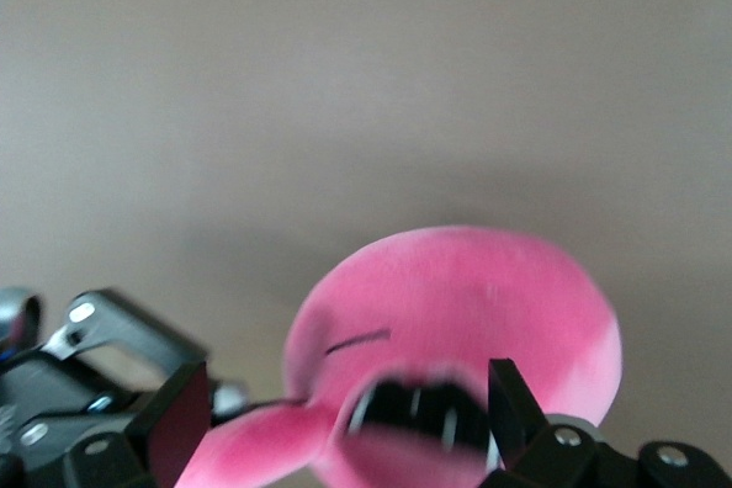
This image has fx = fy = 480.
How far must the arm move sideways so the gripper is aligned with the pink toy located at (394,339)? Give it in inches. Close to 0.7 inches right.
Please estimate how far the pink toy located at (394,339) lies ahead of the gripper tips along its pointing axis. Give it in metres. Around 0.034 metres forward.
